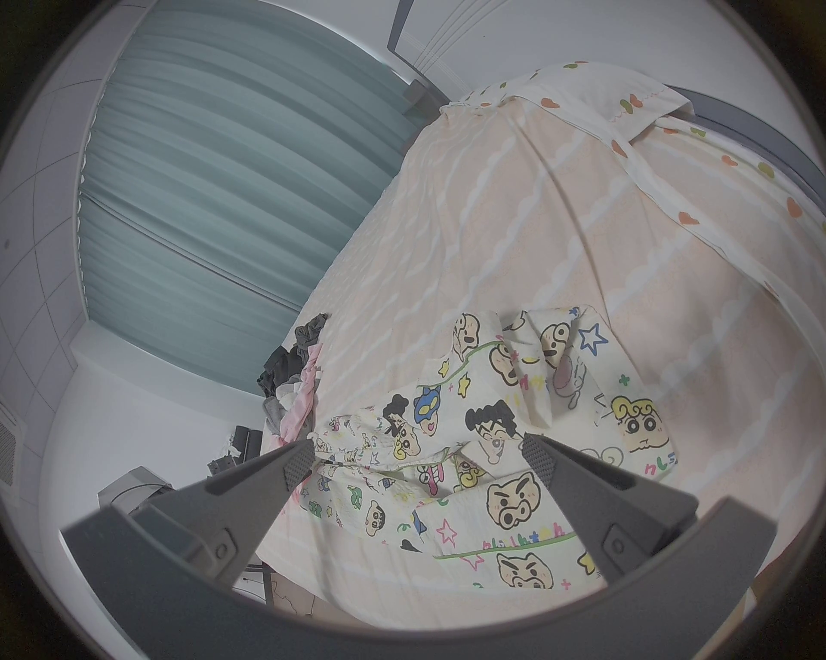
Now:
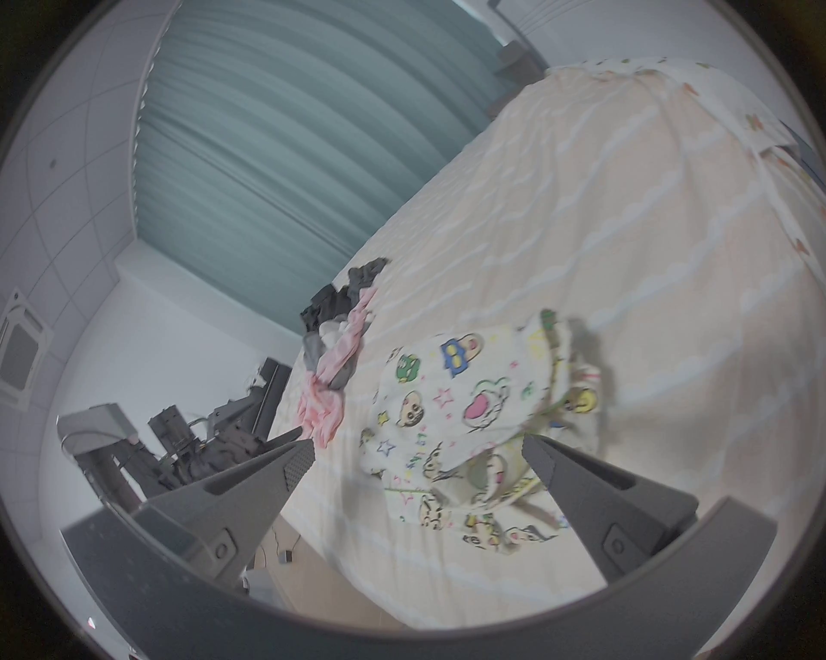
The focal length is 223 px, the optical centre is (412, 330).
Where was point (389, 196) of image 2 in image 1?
[323, 249]
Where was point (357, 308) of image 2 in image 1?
[308, 366]
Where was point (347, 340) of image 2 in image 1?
[302, 400]
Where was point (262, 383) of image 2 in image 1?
[237, 453]
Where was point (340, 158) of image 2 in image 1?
[272, 220]
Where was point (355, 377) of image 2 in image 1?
[315, 433]
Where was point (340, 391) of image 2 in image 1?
hidden
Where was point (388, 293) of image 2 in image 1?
[330, 348]
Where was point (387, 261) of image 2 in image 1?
[327, 316]
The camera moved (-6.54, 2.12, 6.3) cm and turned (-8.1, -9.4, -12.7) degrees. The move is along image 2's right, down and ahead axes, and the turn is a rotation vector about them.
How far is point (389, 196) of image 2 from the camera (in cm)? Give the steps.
In image 1: (323, 249)
Lens distortion: too large to triangulate
Depth by eye ≈ 134.1 cm
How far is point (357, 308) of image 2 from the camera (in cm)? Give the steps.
In image 1: (308, 366)
Lens distortion: small
Without the rotation = (308, 366) rotated by (8.1, 9.4, 12.7) degrees = (348, 315)
Shift in x = 348 - 357 = -9 px, too small to triangulate
Depth by eye ≈ 71.5 cm
